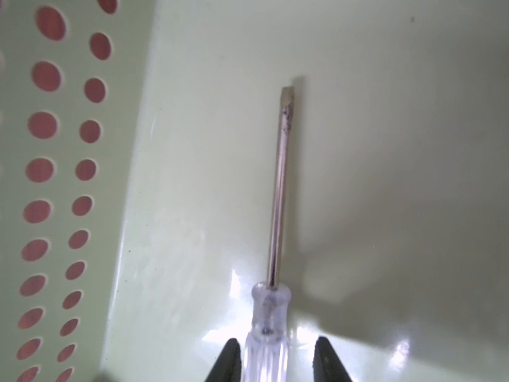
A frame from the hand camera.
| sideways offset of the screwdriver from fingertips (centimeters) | left: 0.7 |
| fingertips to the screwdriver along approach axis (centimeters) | 0.8 |
